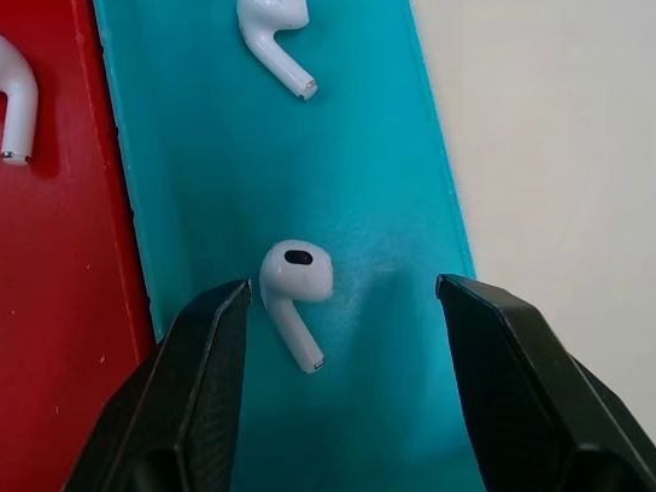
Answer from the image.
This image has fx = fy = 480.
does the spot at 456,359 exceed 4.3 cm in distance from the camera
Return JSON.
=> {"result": true}
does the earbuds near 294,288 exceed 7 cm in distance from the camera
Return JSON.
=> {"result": true}
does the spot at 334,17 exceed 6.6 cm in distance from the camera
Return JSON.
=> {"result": true}
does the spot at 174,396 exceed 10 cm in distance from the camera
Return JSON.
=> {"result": false}
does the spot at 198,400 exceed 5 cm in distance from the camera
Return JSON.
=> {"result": true}
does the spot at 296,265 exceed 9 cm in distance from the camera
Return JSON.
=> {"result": true}
